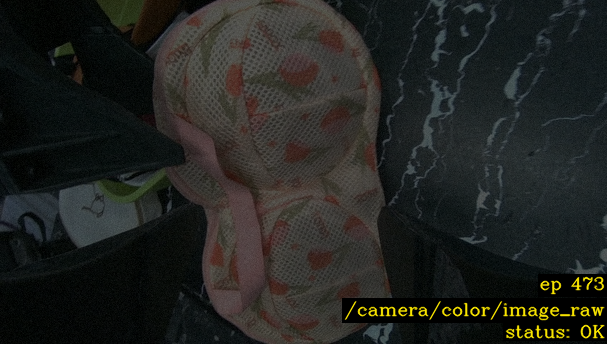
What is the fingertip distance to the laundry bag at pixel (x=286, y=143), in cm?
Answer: 7.3
